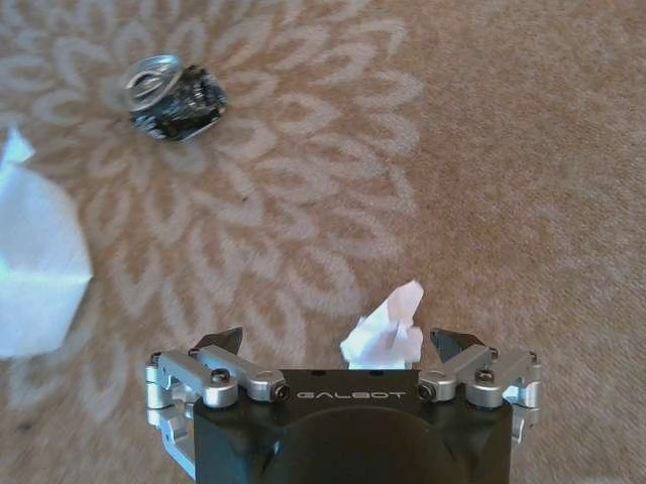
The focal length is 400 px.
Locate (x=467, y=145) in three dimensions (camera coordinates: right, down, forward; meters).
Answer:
(0.116, -0.077, 0.304)

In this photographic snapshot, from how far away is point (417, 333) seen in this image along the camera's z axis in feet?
0.827

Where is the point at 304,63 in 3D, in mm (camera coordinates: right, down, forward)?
(-12, -156, 336)

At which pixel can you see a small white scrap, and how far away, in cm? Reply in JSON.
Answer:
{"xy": [387, 327], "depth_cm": 24.5}

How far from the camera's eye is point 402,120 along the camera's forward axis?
31.4 centimetres

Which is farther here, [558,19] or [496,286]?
[558,19]

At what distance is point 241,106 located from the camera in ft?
1.076

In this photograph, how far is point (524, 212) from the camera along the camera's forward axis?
0.287 metres

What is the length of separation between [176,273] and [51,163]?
5.90 inches

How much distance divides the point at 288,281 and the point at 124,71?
9.56 inches

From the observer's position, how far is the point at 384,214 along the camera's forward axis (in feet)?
0.965

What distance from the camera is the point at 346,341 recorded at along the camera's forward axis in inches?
10.30

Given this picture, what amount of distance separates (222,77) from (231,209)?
0.403ft

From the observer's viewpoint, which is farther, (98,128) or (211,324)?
(98,128)

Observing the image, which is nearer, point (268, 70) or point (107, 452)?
point (107, 452)

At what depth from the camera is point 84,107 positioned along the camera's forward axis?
33.9 centimetres

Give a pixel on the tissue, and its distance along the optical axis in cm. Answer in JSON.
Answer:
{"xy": [34, 256], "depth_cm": 27.8}

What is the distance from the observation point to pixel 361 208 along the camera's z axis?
297 mm

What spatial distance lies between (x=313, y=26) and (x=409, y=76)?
0.320 ft
